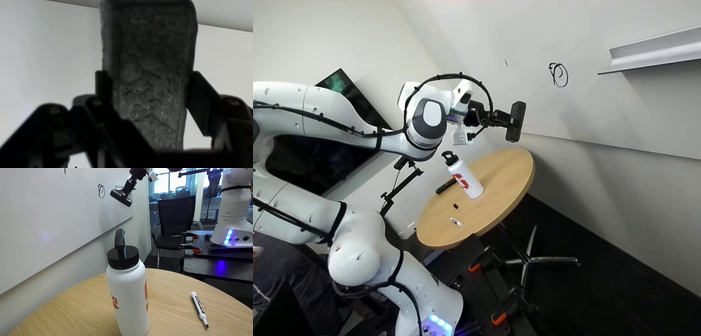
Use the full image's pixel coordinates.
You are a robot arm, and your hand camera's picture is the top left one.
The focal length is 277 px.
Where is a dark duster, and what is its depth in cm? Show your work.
Pixel: (150, 72)
Endpoints: (107, 72), (192, 69)
Size in the image = sqrt((192 - 107)**2 + (72 - 69)**2) = 85 px
Physical size ~ 4.8 cm
Distance from the camera = focal length * physical size / size in the image = 277 * 4.8 / 85 = 15.6 cm
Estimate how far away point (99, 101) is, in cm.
12.4
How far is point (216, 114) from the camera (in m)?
0.12
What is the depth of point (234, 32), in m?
0.45
